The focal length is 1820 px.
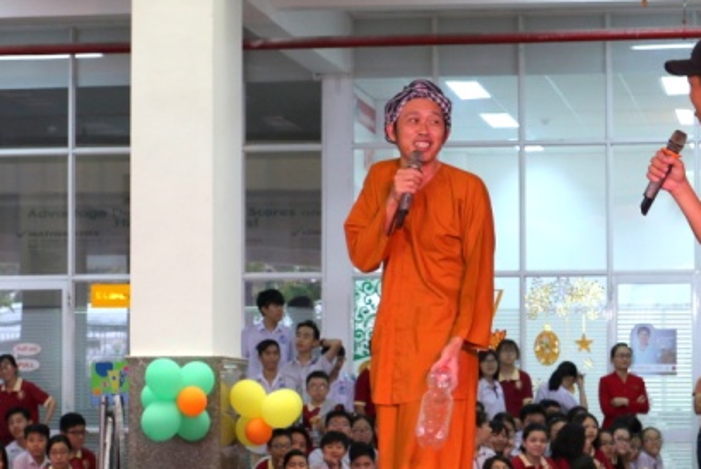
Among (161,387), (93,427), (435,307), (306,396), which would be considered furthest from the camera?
(93,427)

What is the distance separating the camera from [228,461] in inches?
476

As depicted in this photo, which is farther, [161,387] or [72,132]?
[72,132]

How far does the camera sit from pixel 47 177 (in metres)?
17.1

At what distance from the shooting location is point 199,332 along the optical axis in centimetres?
1230

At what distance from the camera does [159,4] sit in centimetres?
1255

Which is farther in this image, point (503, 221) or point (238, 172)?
point (503, 221)

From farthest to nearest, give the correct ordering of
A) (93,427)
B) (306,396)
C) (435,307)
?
(93,427) > (306,396) > (435,307)

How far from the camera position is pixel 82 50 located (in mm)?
14830

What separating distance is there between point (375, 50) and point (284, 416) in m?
5.72

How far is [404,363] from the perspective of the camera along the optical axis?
4786 millimetres

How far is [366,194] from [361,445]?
640 centimetres

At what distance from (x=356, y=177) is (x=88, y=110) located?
2644 mm

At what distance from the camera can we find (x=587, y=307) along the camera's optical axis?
53.9ft

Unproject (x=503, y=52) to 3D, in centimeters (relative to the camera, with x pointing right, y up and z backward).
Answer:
(139, 165, -1663)

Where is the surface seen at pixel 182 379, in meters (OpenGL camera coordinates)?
(-1.10, -0.95, -11.90)

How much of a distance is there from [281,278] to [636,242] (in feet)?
10.7

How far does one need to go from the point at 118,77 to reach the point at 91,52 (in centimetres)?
170

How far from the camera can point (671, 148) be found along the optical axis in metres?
4.11

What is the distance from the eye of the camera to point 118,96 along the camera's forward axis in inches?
668

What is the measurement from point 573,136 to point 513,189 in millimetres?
726

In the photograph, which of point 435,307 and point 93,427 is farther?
point 93,427

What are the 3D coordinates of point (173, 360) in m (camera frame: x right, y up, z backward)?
(-1.19, -0.84, -12.21)
